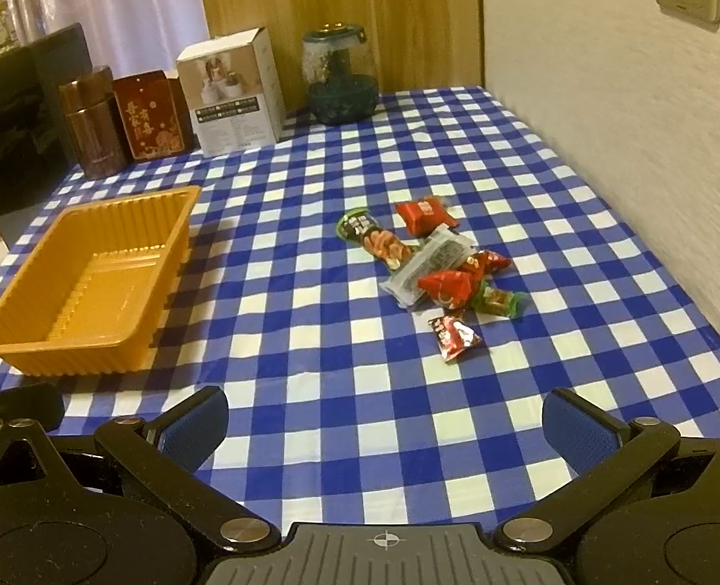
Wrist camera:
Q1. The point at (531, 447) — depth? Reply in plain English.
A1. Around 31 cm.

Q2. The point at (281, 398) — depth? Reply in plain English.
A2. Around 38 cm.

Q3. The point at (470, 53) — depth? Reply in plain English.
A3. Around 85 cm.

Q4. The point at (193, 291) — depth? Reply in plain English.
A4. Around 51 cm.

Q5. The point at (277, 311) — depth? Reply in plain English.
A5. Around 46 cm.

Q6. The point at (367, 210) — depth? Reply in plain English.
A6. Around 54 cm.

Q7. Using depth, how far is the point at (193, 291) from the point at (487, 424)? Reply in plain English.
A7. Looks like 34 cm.

Q8. How far is it from the point at (470, 53) over to the point at (277, 311)? Reply in plain English.
A8. Looks like 69 cm.

